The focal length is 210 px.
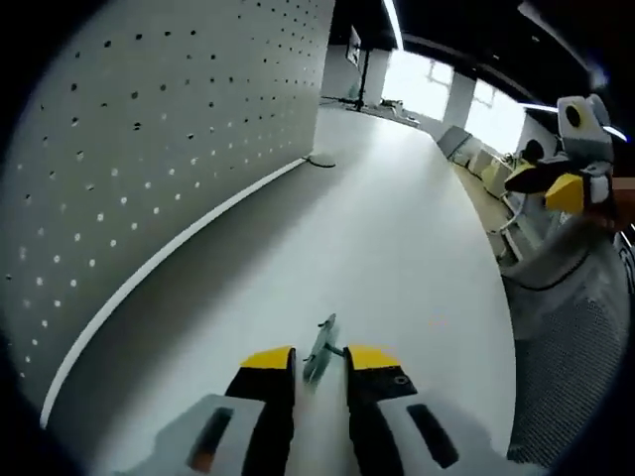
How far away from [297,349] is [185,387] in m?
0.084

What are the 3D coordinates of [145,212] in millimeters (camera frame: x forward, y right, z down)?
(131, -147, -29)

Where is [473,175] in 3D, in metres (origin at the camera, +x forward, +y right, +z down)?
(4.064, 3.964, -1.848)

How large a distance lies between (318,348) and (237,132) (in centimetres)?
22.3

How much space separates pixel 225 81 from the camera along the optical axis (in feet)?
0.464

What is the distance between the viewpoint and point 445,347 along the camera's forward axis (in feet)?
0.441

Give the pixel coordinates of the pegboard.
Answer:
(149,129)

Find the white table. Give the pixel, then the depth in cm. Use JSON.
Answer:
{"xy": [397, 248], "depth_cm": 21.8}

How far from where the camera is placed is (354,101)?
1619 mm

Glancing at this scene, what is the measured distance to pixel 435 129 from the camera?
13.186 ft

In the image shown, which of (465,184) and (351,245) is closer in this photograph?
(351,245)

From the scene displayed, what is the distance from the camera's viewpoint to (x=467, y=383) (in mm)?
109

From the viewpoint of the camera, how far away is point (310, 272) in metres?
0.180

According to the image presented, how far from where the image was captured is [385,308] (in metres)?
0.160

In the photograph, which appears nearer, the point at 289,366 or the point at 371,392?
the point at 371,392

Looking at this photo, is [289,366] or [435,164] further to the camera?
[435,164]

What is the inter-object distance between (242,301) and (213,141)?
0.515 feet

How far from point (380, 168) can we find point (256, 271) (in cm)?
35.0

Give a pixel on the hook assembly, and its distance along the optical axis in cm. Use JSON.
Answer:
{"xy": [320, 347], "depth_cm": 12.0}

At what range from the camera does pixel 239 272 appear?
6.73 inches
